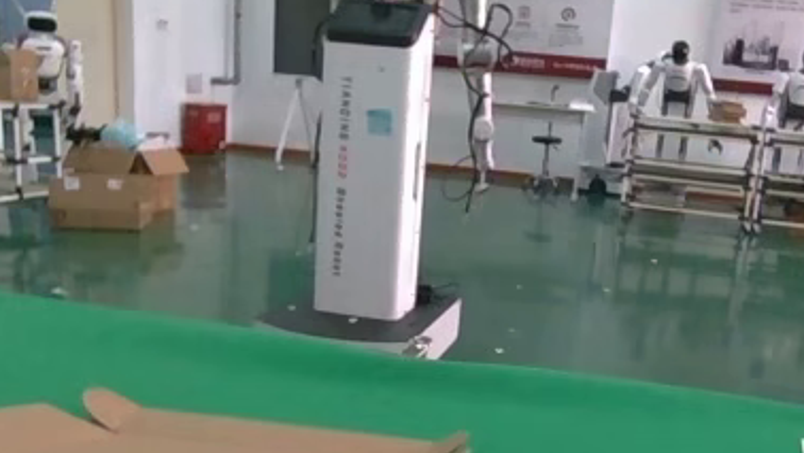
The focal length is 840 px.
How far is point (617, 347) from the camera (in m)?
3.436
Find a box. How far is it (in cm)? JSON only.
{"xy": [113, 188], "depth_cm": 473.3}
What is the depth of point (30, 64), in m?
4.742
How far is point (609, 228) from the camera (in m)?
5.643
